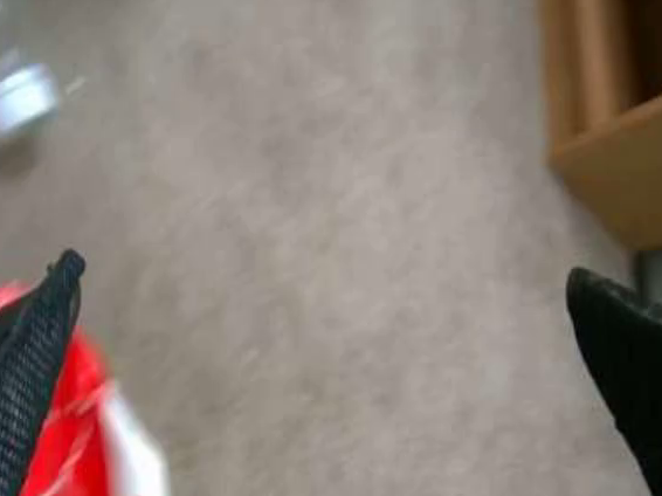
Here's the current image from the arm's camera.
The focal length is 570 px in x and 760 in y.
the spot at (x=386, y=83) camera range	548 millimetres
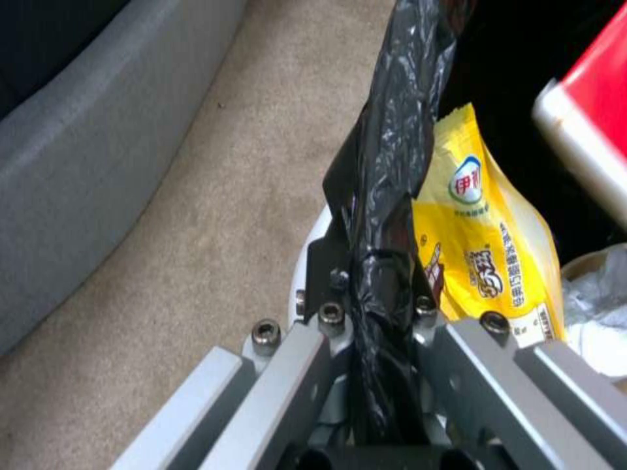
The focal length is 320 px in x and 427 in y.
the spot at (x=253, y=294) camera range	452 millimetres
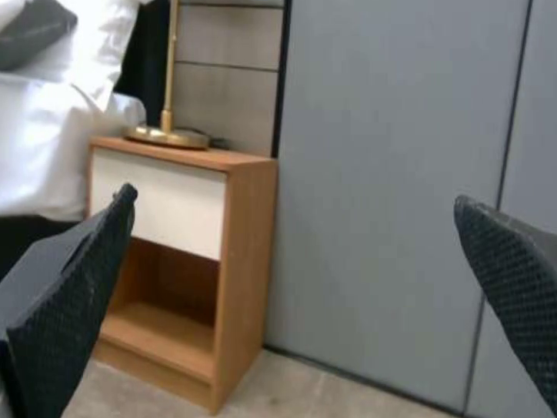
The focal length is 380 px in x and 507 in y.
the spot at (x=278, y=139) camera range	1005 millimetres
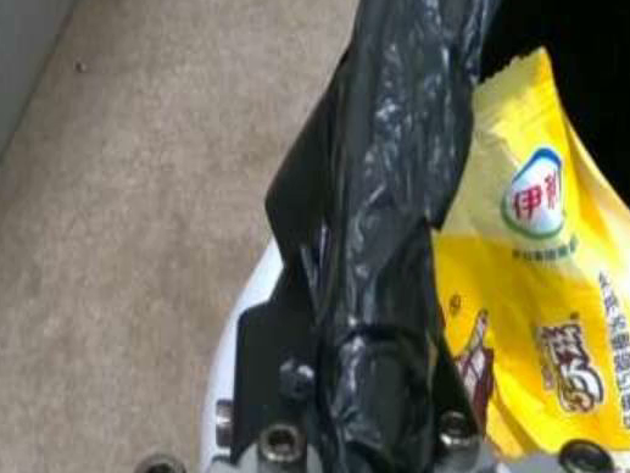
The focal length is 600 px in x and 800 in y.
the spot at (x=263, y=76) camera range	598 millimetres
